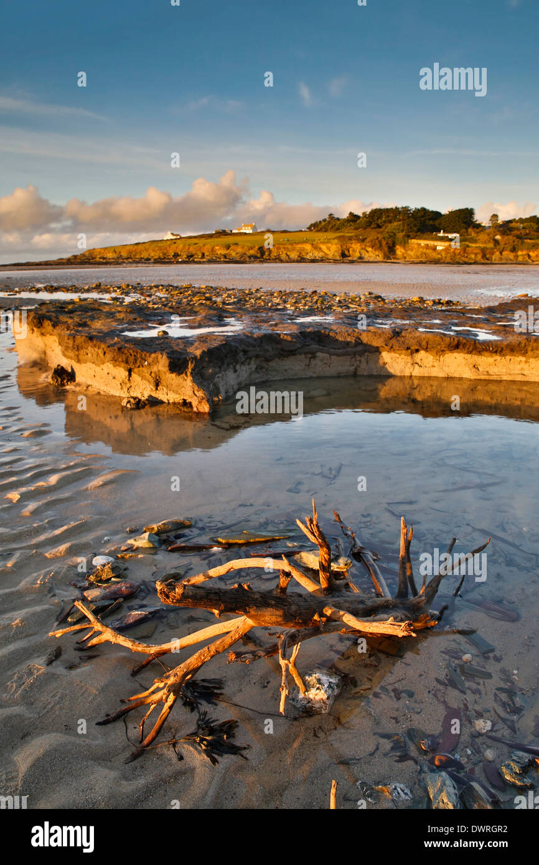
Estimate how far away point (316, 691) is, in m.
2.951
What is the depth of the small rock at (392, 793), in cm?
243.6
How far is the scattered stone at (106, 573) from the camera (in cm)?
411.7
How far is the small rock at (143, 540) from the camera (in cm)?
463.7
